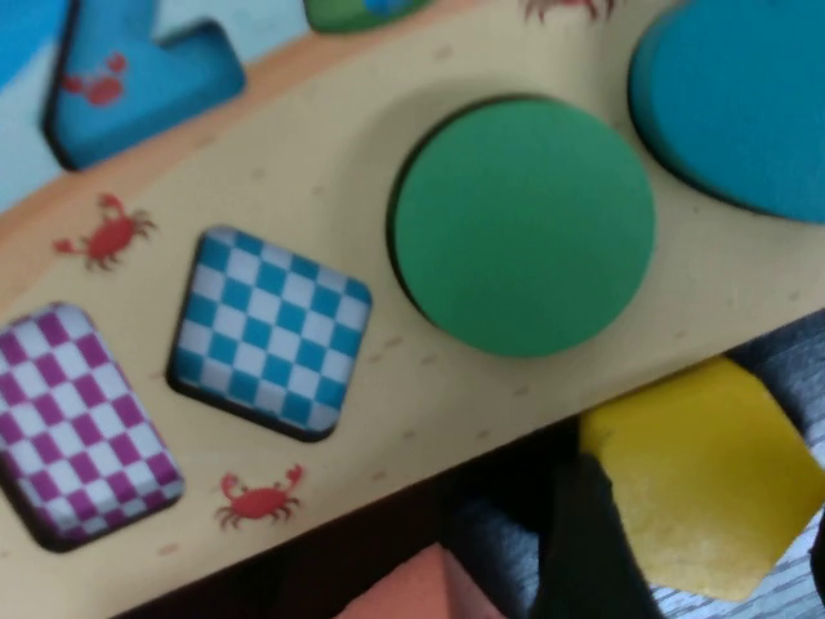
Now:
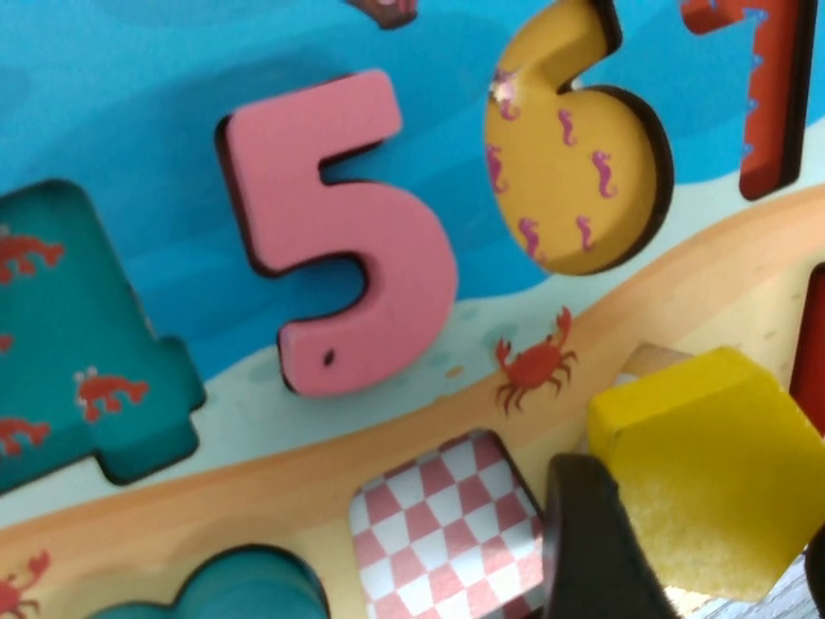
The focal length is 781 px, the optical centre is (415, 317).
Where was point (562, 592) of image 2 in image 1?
on the gripper
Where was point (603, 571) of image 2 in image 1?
on the gripper
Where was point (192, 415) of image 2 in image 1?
out of view
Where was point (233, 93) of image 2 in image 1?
out of view
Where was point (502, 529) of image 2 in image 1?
out of view
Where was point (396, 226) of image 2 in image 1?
out of view
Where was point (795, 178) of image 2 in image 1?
out of view
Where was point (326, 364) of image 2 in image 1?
out of view
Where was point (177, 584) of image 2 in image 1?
out of view
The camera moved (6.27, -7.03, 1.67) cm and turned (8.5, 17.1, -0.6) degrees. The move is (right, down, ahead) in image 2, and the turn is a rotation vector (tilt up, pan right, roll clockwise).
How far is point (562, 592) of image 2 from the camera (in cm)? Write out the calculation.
Match in image 1: it moves with the camera, so can't triangulate
Estimated depth ≈ 7.5 cm
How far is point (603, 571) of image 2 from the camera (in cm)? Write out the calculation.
Match in image 1: it moves with the camera, so can't triangulate
Estimated depth ≈ 8.0 cm
